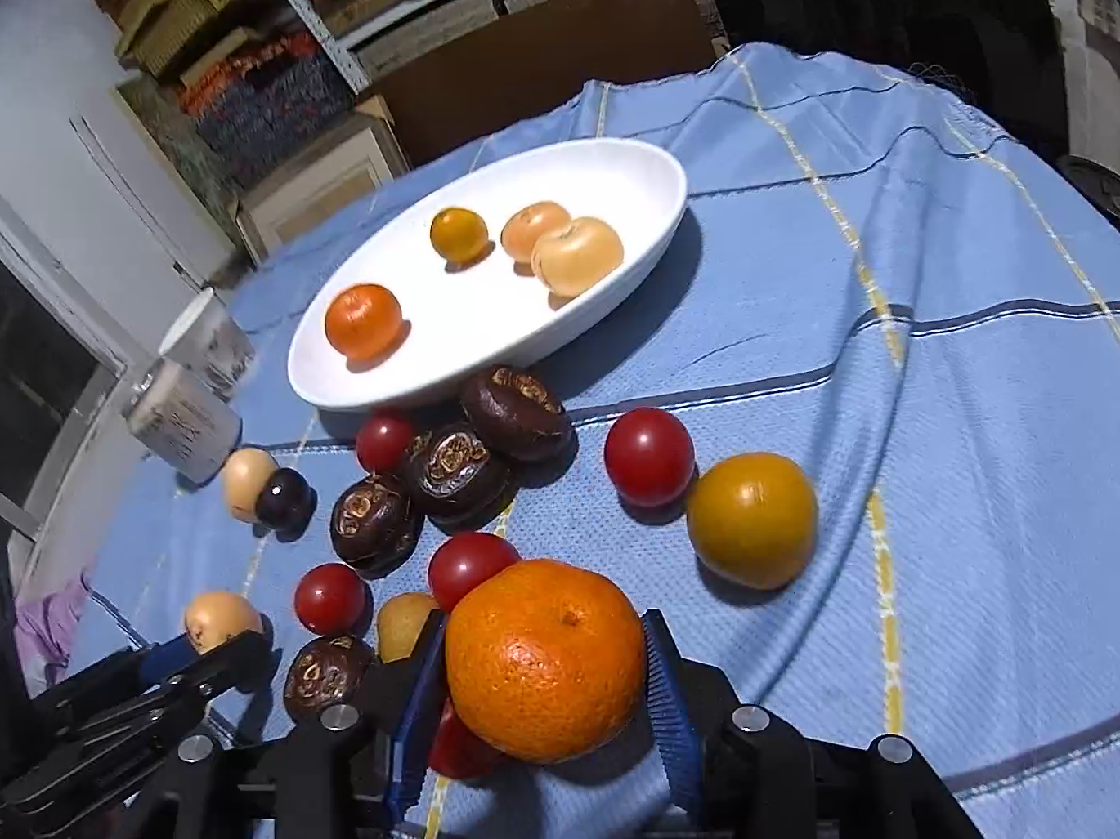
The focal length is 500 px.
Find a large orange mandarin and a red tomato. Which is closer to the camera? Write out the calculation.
Large orange mandarin: pixel (546, 640), depth ~ 9.5 cm
Red tomato: pixel (647, 449), depth ~ 15.0 cm
Compare the depths: 9.5 < 15.0
Answer: large orange mandarin
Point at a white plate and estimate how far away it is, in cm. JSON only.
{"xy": [478, 316], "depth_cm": 25.9}
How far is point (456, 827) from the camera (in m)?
0.13
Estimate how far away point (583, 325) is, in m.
0.20
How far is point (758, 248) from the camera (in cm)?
21.3
